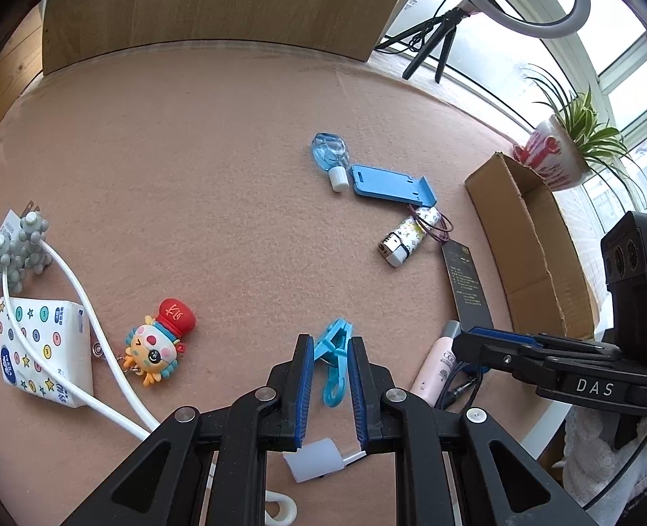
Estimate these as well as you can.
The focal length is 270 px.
Ranking point (x=519, y=90) and point (x=416, y=136) by distance from the camera, which comes out farther?
point (x=519, y=90)
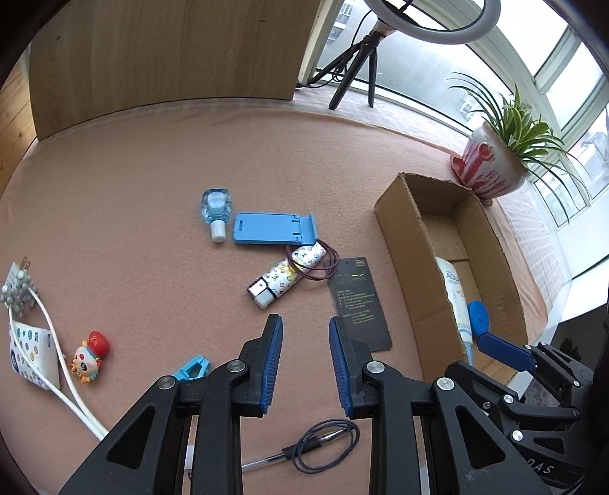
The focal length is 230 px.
Ranking point (x=382, y=176) and point (x=374, y=253) by distance from the camera, which comes out farther?
point (x=382, y=176)
